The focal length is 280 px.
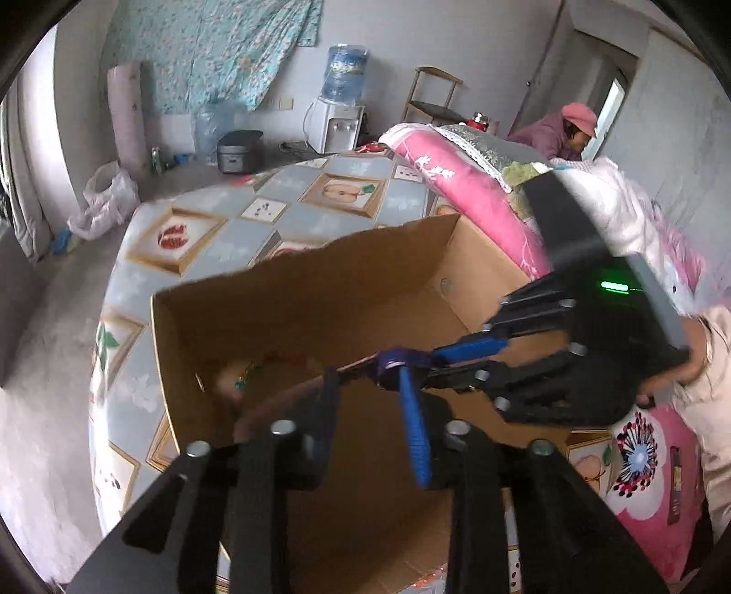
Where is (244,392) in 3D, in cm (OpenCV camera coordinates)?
(-11.0, 7.6, 23.2)

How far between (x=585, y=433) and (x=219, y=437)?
41.8cm

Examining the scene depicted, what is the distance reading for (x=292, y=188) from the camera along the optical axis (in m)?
0.461

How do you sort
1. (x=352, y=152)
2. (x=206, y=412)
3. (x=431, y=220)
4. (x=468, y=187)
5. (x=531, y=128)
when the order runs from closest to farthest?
(x=206, y=412)
(x=431, y=220)
(x=468, y=187)
(x=352, y=152)
(x=531, y=128)

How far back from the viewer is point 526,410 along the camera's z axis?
0.137m

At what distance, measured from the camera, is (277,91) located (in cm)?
131.3

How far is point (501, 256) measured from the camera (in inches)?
9.95

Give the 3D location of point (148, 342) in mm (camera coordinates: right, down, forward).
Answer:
(-237, 37, 240)

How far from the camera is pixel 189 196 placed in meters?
0.402

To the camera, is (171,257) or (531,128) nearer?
(171,257)

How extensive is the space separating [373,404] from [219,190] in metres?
0.437

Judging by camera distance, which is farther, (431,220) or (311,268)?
(431,220)

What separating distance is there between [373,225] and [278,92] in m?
1.619

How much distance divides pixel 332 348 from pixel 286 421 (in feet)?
0.650

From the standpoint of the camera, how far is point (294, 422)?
8.0cm

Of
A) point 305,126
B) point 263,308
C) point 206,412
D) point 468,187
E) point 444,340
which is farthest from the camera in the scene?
point 305,126

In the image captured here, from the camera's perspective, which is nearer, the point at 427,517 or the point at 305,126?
the point at 427,517

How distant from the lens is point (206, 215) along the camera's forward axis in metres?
0.378

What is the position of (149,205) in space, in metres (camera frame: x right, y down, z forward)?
(-0.389, -0.185, 0.372)

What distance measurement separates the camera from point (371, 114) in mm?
1666

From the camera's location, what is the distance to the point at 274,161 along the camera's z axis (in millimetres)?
1509

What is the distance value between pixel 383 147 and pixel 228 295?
601 millimetres

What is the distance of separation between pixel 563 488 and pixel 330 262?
0.221 meters
